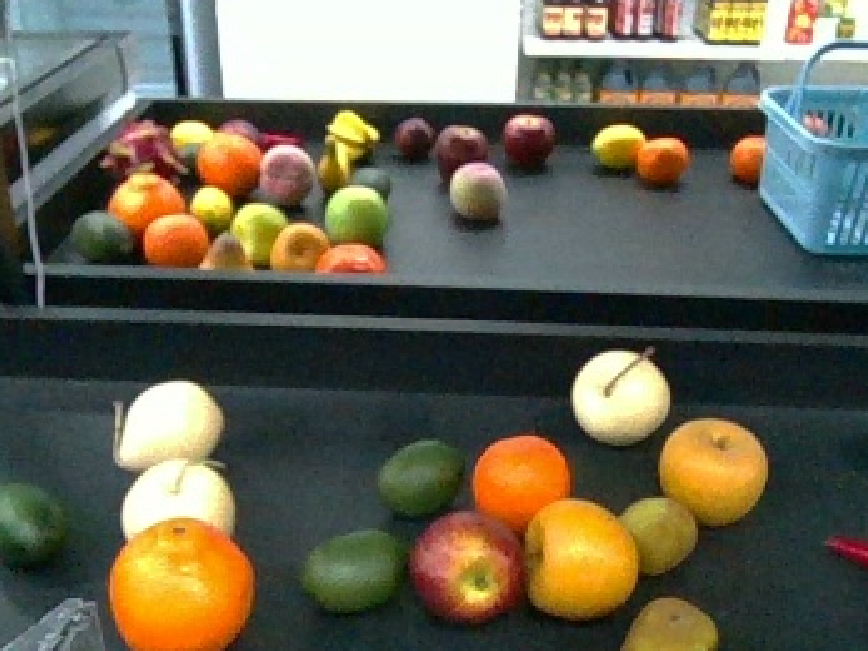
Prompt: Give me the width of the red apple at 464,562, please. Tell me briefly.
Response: Somewhere near 0.080 m.

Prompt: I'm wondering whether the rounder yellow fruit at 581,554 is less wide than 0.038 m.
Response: no

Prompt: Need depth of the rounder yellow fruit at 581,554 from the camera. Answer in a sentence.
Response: The depth is 0.676 m.

